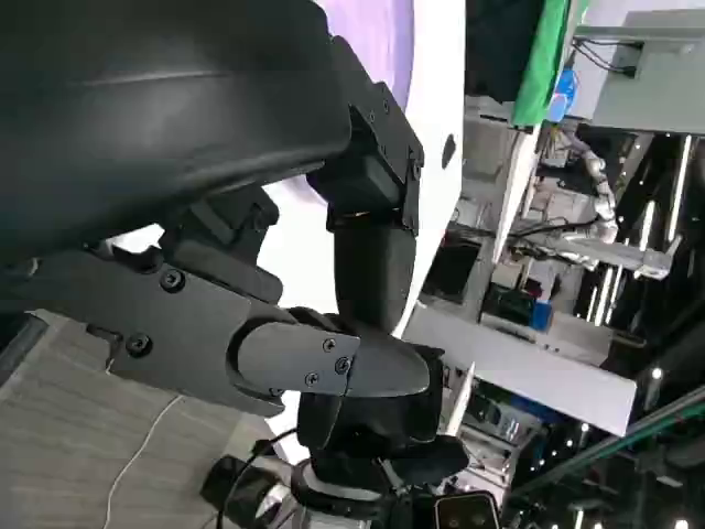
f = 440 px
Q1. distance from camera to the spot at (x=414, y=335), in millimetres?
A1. The camera is 3358 mm from the spot at (x=414, y=335).

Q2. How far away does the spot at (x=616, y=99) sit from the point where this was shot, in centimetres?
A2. Roughly 128.8 cm.

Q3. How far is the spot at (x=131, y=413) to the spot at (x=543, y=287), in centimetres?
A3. About 457.2 cm apart.

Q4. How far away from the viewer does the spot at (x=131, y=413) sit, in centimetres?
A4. The spot at (x=131, y=413) sits about 125.8 cm away.

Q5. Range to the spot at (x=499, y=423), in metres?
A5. The camera is 4.622 m from the spot at (x=499, y=423).

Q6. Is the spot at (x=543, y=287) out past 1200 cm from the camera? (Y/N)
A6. N

